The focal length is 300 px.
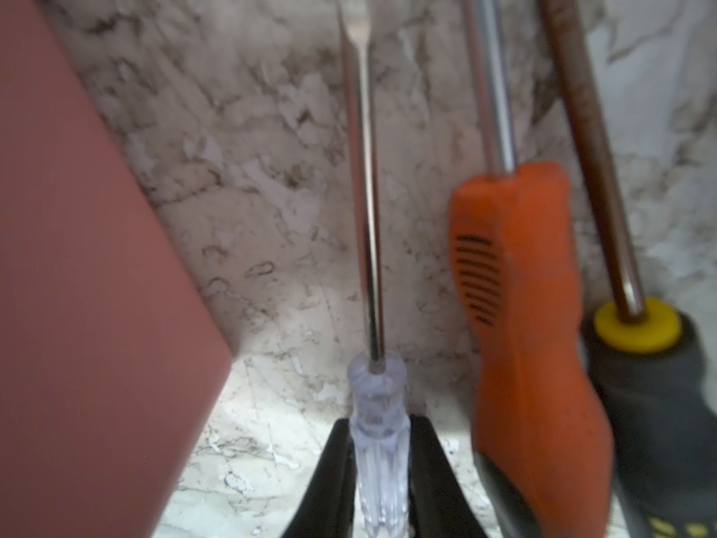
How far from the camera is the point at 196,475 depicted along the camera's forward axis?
0.13m

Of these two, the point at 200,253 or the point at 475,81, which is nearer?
the point at 475,81

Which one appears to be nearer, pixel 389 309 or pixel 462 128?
pixel 462 128

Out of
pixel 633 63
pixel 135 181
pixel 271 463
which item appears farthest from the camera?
pixel 271 463

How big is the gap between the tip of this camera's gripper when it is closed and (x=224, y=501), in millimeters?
92

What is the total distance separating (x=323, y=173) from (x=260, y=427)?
89 mm

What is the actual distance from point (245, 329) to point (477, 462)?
0.07 meters

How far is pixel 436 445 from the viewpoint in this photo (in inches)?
3.16

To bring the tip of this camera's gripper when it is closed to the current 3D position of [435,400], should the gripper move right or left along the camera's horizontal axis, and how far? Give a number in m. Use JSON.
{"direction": "right", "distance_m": 0.018}

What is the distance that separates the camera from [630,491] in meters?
0.07

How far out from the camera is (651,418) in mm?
59

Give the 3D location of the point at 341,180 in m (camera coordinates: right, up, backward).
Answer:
(-0.003, 0.018, -0.065)

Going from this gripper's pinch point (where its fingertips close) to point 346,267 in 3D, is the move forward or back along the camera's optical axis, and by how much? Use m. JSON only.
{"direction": "back", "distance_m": 0.021}

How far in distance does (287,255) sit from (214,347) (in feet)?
0.10

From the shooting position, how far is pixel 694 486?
0.06m

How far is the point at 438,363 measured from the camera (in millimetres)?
85

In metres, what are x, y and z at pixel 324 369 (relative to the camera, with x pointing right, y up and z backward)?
(-0.010, -0.028, -0.092)

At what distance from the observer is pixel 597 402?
0.198 ft

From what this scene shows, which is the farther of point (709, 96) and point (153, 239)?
point (153, 239)

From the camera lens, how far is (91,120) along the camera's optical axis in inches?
2.44

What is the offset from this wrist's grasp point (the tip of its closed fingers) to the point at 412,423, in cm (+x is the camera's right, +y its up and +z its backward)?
(1.1, 0.7, 0.5)

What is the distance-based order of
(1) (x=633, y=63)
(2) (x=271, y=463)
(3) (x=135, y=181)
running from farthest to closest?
(2) (x=271, y=463) → (3) (x=135, y=181) → (1) (x=633, y=63)

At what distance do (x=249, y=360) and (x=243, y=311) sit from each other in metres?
0.02

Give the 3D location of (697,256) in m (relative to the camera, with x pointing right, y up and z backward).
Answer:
(0.072, 0.002, -0.060)

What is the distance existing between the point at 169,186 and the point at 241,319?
1.42 inches

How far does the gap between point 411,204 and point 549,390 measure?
0.04 m

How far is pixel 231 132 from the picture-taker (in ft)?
0.21
